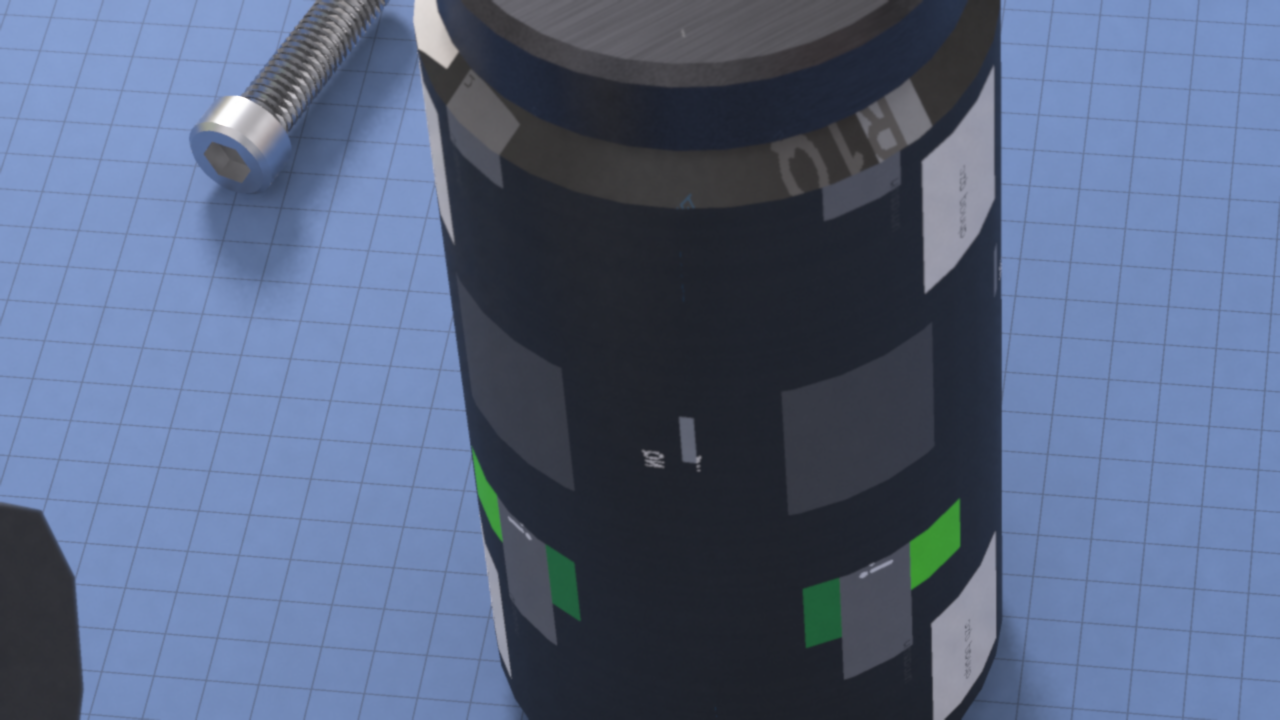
Query: Work out which of the surface at (921, 334) and the bolt at (278, 97) is closer to the camera.
Result: the surface at (921, 334)
Query: Estimate the distance from the camera to the surface at (908, 129).
Result: 22.6 inches
Query: If I'm looking through this camera, how far away is the surface at (790, 337)?
Result: 23.2 inches
Query: Camera distance of the surface at (852, 690)?
Result: 25.5 inches
Query: If I drew a straight line from the surface at (1251, 550) to the bolt at (278, 97), how long would it be?
Result: 7.0 inches
Query: distance camera the surface at (797, 602)
Result: 24.7 inches
